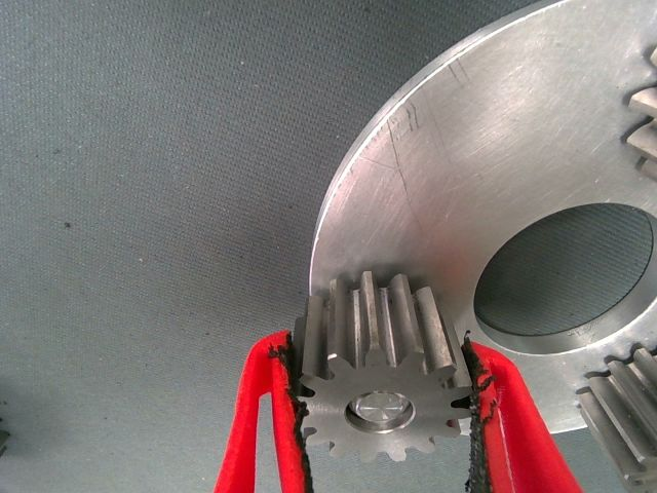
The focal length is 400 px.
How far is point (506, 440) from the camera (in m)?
0.072
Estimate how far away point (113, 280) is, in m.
0.112
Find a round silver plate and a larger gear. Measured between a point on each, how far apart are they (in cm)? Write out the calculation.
Round silver plate: pixel (503, 136), depth ~ 8.4 cm
Larger gear: pixel (382, 369), depth ~ 8.2 cm
Offset in the image plane ~ 5.5 cm
Depth offset = 8.4 - 8.2 = 0.2 cm
Distance = sqrt(offset in the image plane**2 + depth offset**2) = sqrt(5.5**2 + 0.2**2) = 5.5 cm
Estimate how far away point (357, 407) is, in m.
0.094
